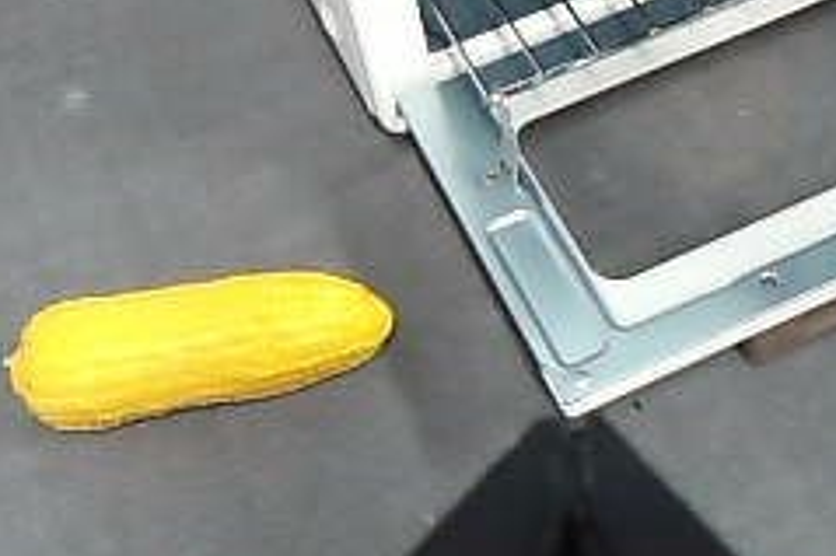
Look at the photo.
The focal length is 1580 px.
How wide do my fingers need to spread to hold the yellow corn cob at (110, 358) in meters? Answer in a sentence.

A gripper closing on the yellow corn cob at (110, 358) needs an opening of about 0.043 metres.

How long would the yellow corn cob at (110, 358) be if I held it up to a ruler in meters? Answer in a sentence.

The maximum extent of the yellow corn cob at (110, 358) is roughly 0.135 metres.

Quick one: depth of the yellow corn cob at (110, 358) in meters? Answer in a sentence.

From where the picture was taken, the yellow corn cob at (110, 358) is about 0.561 metres away.

